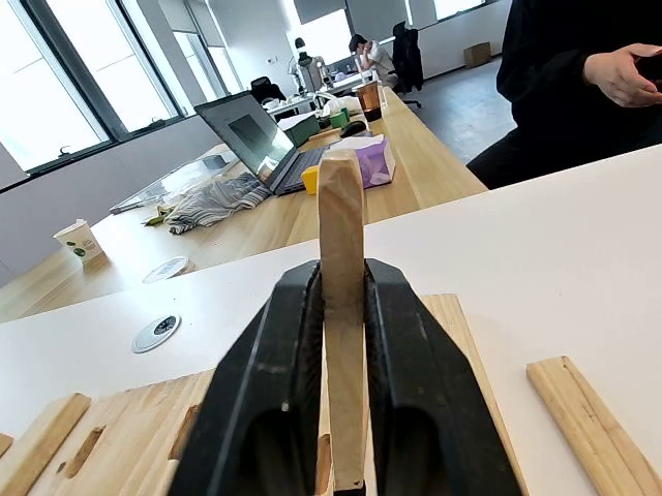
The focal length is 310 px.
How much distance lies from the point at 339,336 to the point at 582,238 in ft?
0.983

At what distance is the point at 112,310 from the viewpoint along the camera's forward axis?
47.7cm

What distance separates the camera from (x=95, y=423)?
0.260m

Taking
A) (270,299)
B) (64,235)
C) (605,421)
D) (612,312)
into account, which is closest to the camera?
(270,299)

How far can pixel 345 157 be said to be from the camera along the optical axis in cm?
8.5

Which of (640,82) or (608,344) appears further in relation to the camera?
(640,82)

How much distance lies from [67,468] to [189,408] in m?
0.103

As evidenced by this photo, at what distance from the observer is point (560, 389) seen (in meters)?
0.176

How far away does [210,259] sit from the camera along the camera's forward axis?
22.24 inches

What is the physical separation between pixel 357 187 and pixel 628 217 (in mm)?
341

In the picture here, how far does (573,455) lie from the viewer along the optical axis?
15.6 centimetres

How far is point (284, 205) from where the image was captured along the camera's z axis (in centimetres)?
69.1

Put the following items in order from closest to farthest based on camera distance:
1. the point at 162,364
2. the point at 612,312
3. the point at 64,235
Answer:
the point at 612,312 → the point at 162,364 → the point at 64,235

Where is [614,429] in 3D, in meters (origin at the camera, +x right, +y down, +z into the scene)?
(0.135, 0.083, 0.150)

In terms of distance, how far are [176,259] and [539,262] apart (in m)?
0.583

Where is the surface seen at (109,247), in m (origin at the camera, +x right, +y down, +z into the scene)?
(-0.603, -0.029, 0.832)

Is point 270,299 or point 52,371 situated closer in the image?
point 270,299

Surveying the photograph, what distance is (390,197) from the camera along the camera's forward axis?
531mm

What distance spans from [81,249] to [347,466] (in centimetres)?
92.4

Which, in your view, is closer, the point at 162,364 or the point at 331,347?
the point at 331,347

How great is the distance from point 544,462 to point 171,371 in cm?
31.2

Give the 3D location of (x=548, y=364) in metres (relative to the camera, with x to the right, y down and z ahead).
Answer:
(0.127, 0.064, 0.189)

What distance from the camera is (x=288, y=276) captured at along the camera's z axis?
87 millimetres
